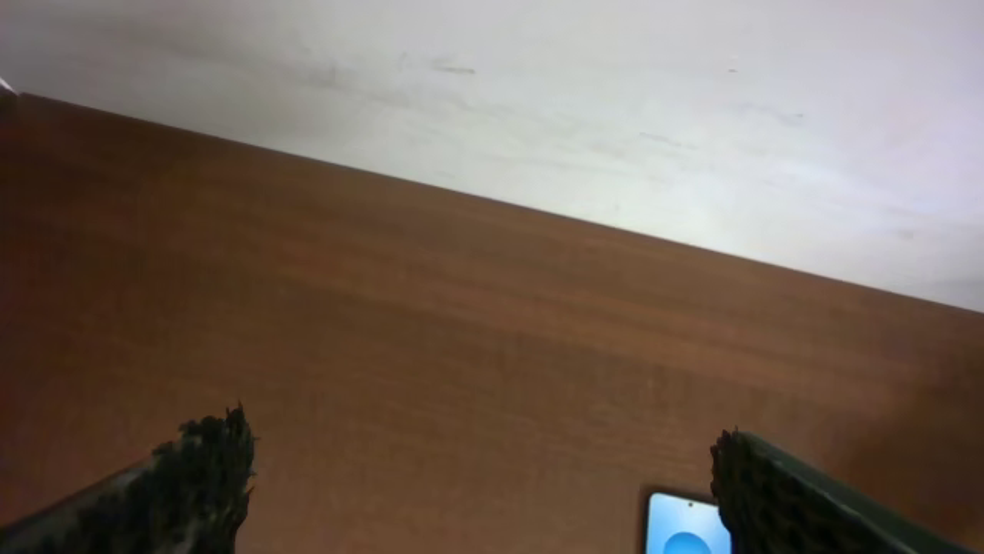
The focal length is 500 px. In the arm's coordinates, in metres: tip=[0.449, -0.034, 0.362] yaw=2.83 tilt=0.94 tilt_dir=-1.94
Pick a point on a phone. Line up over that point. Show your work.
Phone: at (684, 528)
Going straight down, the gripper lands at: (453, 521)
Gap right in the image ≈ 0.201 m
Gap up in the image ≈ -0.005 m
Image right, in the arm's axes = (cos(yaw), sin(yaw)) = (cos(2.83), sin(2.83)) = (-0.952, 0.307)
Image up, in the arm's axes = (-sin(yaw), cos(yaw)) = (-0.307, -0.952)
Move = gap right × image right + gap up × image up = 0.201 × (-0.952, 0.307) + (-0.005) × (-0.307, -0.952) = (-0.190, 0.066) m
Goal = tip + move = (0.449, -0.034) + (-0.190, 0.066) = (0.259, 0.032) m
Length of the move = √((-0.190)² + 0.066²) = 0.201 m
Lined up to begin with (within 0.02 m)? 0.201 ≥ 0.02, so no
